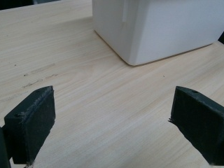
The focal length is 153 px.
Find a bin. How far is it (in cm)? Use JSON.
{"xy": [168, 28], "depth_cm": 21.9}
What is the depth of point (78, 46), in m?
0.296
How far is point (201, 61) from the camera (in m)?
0.270
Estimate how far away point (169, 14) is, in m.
0.202
